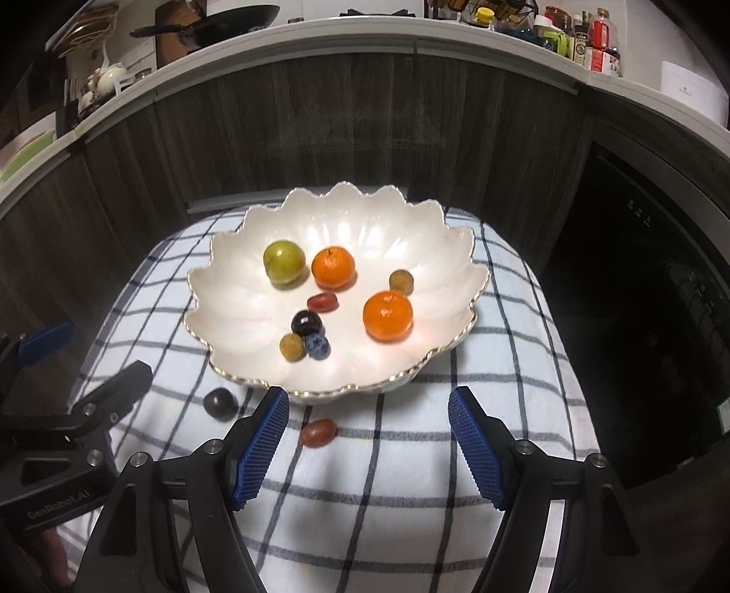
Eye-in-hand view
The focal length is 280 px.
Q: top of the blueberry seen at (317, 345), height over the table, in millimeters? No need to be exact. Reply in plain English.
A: Its top is 20 mm up.
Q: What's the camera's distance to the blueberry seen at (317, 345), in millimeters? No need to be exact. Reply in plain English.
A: Roughly 240 mm from the viewpoint.
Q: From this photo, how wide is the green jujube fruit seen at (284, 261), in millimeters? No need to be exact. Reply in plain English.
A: 45 mm
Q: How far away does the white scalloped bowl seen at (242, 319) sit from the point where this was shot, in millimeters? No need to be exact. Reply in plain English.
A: Looks like 268 mm.
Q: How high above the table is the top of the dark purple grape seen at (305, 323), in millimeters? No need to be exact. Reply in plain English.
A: It reaches 28 mm.
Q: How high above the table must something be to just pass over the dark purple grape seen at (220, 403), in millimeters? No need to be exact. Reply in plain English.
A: It reaches 20 mm.
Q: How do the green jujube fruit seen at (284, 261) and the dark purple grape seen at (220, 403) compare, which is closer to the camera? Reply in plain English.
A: The dark purple grape is nearer the lens.
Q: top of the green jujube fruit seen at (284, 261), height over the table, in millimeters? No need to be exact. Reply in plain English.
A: It reaches 52 mm.
